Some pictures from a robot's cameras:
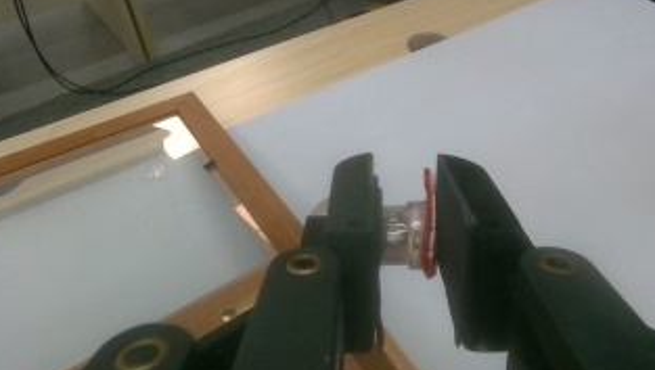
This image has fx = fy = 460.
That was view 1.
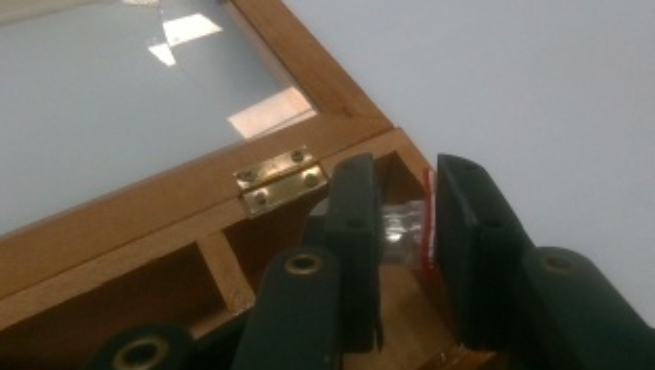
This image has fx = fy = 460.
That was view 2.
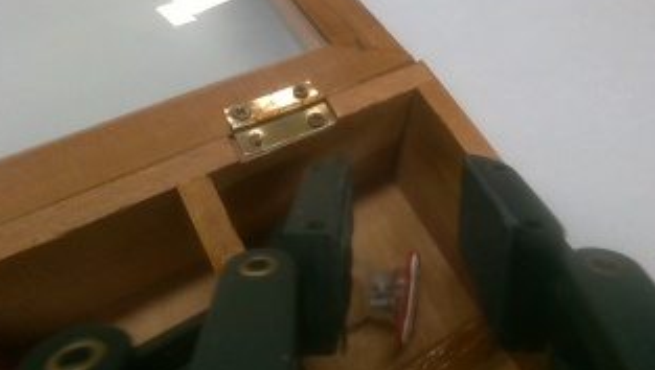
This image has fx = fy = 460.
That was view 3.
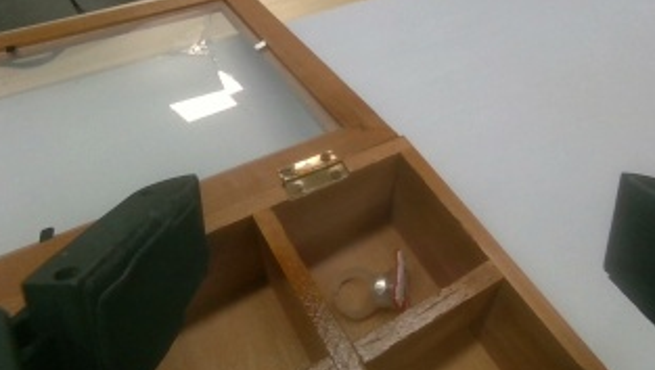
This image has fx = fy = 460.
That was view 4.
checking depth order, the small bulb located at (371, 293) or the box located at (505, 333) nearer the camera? box
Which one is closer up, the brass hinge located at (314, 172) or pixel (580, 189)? brass hinge located at (314, 172)
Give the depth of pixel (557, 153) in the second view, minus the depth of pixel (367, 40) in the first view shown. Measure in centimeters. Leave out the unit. -24.0
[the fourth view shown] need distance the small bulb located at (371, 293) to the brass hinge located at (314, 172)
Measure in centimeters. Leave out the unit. 6.1
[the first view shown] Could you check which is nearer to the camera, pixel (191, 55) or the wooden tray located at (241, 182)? wooden tray located at (241, 182)
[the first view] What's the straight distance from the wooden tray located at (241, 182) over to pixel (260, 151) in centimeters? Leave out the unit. 6.2
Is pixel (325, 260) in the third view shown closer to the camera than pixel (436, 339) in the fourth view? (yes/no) yes
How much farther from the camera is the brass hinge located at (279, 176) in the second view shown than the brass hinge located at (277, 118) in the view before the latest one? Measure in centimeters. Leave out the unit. 2.3
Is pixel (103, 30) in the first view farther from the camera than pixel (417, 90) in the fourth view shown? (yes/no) yes
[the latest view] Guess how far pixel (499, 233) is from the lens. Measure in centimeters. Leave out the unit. 22.0
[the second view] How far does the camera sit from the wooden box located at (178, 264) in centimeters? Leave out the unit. 12.8
